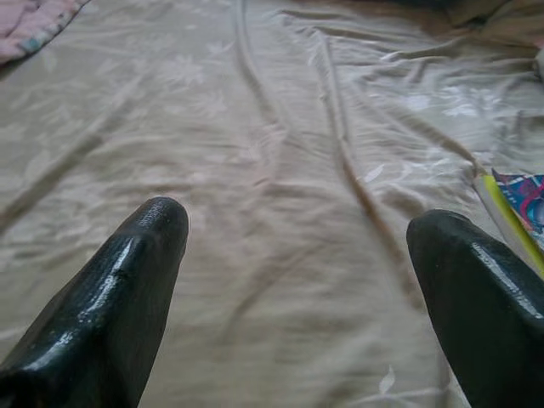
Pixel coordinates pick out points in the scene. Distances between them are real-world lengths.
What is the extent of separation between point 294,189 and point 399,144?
177 millimetres

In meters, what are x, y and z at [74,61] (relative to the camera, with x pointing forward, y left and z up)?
(0.539, 0.318, 0.226)

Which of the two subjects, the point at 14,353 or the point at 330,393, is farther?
the point at 330,393

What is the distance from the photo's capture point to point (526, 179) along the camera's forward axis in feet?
1.36

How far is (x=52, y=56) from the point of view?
54.2 centimetres

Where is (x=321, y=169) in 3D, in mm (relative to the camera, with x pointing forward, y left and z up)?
(408, -58, 40)

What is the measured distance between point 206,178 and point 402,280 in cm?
23.1

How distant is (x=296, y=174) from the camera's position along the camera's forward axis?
399 mm

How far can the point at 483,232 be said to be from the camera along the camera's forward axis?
0.256 ft

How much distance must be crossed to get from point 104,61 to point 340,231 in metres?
0.47

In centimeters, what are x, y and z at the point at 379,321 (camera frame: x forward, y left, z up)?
(28.5, -8.9, -9.9)

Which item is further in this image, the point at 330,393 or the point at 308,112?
the point at 308,112

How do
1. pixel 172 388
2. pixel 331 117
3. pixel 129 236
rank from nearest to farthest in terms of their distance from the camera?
pixel 129 236
pixel 172 388
pixel 331 117

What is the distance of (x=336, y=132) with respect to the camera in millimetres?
464

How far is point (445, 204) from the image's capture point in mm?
379

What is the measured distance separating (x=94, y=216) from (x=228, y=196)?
0.14 metres

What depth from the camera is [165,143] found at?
42.5 cm

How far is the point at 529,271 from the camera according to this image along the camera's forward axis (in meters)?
0.07

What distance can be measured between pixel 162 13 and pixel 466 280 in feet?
2.57

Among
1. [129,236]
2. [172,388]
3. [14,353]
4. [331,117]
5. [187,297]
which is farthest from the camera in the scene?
[331,117]

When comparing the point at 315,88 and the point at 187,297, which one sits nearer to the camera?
the point at 187,297

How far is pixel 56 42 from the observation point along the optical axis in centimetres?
57.4

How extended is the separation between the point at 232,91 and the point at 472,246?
1.611ft
